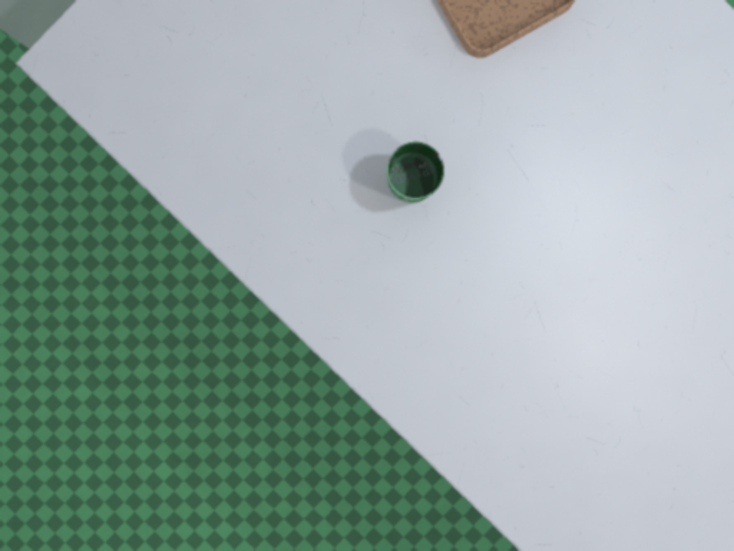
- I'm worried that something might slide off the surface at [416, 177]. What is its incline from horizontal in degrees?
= 0
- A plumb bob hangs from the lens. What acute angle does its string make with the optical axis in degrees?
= 0
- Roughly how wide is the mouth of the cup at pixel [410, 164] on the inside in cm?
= 4.7
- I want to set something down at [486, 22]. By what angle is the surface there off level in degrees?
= 0
